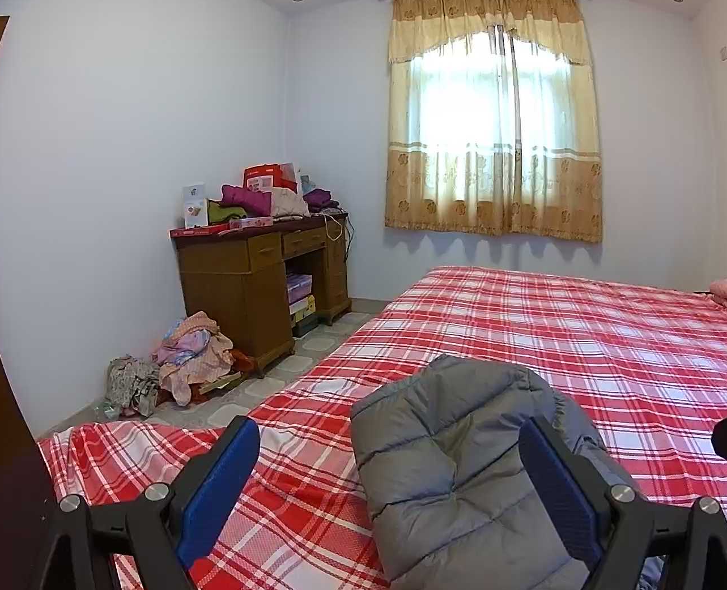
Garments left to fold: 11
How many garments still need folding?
There are 11 garments left to fold.
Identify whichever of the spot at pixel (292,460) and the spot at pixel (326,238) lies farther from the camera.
the spot at pixel (326,238)
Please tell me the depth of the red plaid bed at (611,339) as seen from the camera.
approx. 0.67 meters
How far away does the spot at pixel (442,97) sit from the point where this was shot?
approx. 1.98 meters
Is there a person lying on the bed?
No, nobody is there.
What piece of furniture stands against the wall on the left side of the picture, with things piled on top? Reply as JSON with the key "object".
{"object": "wooden desk"}
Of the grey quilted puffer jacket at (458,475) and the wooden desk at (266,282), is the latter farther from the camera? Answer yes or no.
yes
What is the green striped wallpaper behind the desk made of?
There's no striped wallpaper; the wall is plain white.
